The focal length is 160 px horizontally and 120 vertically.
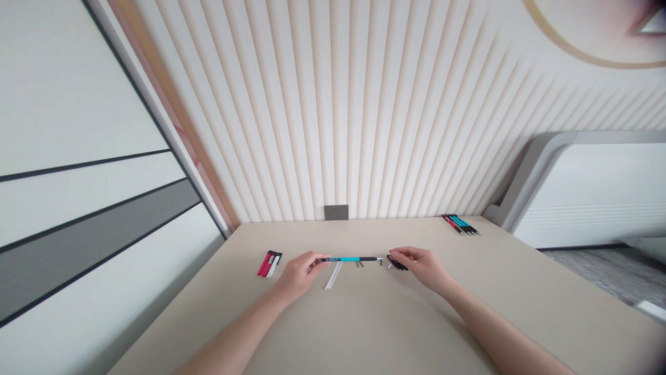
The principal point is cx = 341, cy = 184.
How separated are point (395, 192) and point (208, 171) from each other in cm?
60.6

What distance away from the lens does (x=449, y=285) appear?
0.988 ft

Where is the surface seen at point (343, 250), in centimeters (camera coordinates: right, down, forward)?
(0.7, 24.8, 46.8)

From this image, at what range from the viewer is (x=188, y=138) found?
16.69 inches

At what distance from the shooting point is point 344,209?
598 millimetres

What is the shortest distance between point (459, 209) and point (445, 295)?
1.565ft

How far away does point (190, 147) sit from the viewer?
1.435 ft

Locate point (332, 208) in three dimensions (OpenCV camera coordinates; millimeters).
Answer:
(-34, 116, 596)

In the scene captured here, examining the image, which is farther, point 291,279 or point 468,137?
point 468,137

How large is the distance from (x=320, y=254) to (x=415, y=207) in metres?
0.437

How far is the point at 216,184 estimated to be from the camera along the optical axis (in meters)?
0.515

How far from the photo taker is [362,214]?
637 millimetres

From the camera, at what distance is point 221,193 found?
53.8 centimetres

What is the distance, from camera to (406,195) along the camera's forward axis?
0.602 m

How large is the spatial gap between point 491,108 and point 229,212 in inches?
35.64

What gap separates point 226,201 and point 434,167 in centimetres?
70.7

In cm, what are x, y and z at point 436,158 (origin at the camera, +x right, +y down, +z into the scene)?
(30.0, -11.0, 52.1)

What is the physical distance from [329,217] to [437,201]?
1.371 ft

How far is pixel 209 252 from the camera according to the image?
0.485 m
